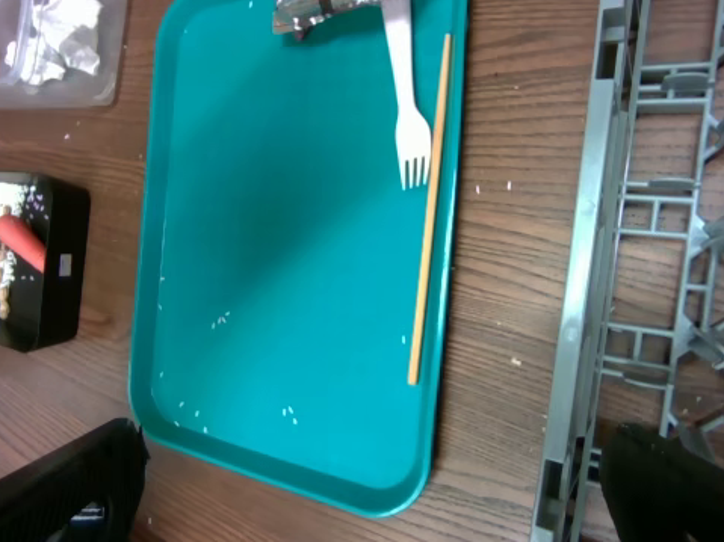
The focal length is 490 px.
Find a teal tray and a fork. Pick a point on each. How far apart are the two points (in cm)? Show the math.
Teal tray: at (271, 391), depth: about 39.4 cm
Fork: at (411, 124), depth: about 33.7 cm
Gap across the image: about 22.6 cm
Depth gap = 39.4 - 33.7 = 5.7 cm
Total distance = sqrt(gap across the image^2 + depth gap^2) = sqrt(22.6^2 + 5.7^2) = 23.3 cm
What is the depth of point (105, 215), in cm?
50.9
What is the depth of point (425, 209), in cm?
33.9
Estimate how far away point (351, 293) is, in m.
0.363
